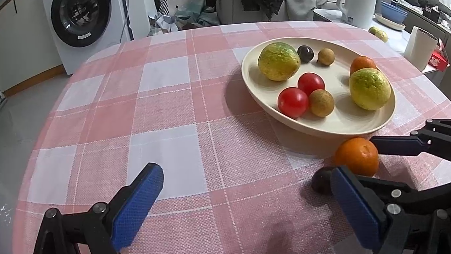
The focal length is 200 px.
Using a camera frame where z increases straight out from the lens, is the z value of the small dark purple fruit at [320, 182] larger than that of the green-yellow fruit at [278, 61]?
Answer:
No
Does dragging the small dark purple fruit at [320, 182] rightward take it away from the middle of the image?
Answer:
Yes
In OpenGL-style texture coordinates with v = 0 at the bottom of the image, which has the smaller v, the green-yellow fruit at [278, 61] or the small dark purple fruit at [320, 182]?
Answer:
The small dark purple fruit
